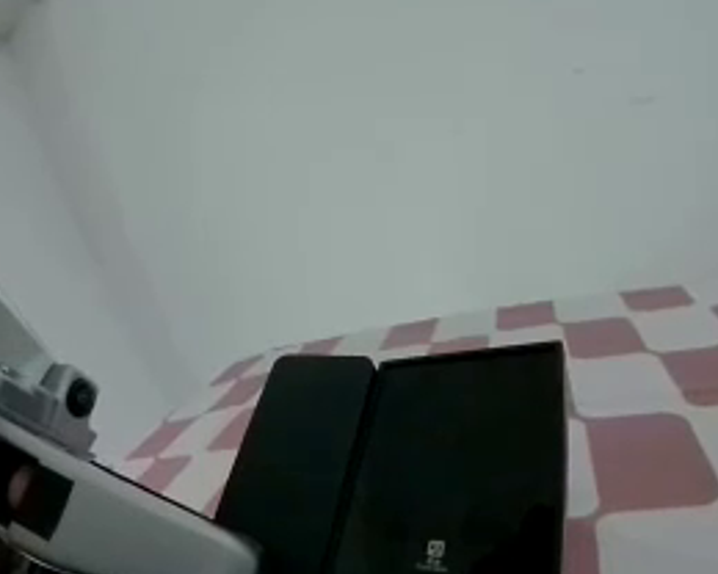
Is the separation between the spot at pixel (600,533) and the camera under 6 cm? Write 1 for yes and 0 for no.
0
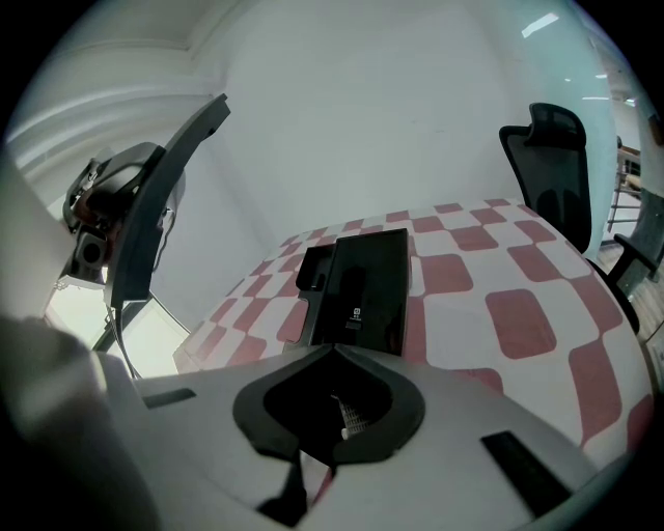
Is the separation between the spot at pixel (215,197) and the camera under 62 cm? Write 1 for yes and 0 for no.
0
